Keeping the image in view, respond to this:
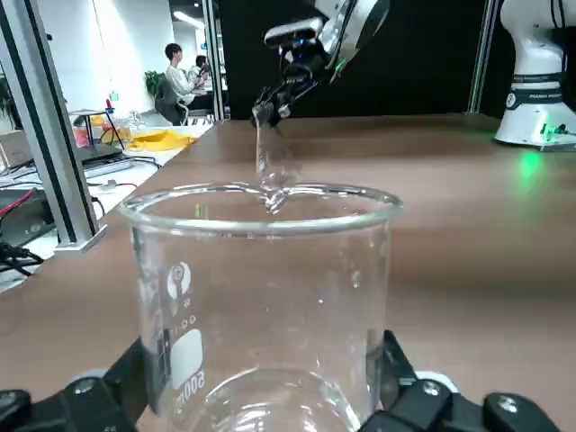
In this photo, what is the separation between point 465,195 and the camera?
0.63 meters

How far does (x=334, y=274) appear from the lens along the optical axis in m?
0.13

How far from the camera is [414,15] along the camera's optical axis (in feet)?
4.72

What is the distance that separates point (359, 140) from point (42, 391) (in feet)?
3.25

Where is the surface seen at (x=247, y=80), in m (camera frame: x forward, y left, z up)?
(1.529, 0.183, 0.617)

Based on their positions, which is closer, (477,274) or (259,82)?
(477,274)

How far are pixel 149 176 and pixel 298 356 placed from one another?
2.522 ft

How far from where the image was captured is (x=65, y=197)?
0.47 metres

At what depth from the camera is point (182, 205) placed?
176 mm

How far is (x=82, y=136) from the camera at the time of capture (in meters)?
1.11

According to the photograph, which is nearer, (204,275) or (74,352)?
(204,275)

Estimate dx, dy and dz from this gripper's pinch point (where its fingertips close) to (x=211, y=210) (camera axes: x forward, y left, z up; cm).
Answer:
(2.9, 3.3, 5.6)

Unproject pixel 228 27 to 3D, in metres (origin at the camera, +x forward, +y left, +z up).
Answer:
(1.439, 0.255, 0.803)

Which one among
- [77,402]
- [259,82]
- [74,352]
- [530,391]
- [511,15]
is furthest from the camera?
[259,82]

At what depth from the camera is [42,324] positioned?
1.143 ft

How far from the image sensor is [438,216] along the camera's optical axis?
55.5 centimetres

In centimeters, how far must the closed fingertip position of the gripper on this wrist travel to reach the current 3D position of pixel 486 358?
22.8

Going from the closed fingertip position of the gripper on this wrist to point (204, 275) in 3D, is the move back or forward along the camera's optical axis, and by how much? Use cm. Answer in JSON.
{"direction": "back", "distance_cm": 3.6}

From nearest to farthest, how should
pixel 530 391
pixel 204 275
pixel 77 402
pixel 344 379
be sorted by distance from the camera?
pixel 77 402
pixel 204 275
pixel 344 379
pixel 530 391

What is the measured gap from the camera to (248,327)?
0.430 feet

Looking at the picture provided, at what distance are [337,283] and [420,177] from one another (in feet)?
2.19

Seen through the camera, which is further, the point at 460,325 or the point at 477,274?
the point at 477,274

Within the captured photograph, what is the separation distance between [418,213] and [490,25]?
4.346 ft

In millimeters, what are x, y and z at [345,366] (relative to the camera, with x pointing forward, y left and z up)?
(144, -23, -60)

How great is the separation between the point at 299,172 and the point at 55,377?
1.994ft

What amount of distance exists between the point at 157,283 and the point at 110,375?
0.03 metres

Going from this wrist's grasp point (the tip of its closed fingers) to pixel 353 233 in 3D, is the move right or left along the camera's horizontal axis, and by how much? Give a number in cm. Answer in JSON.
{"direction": "right", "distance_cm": 3.1}
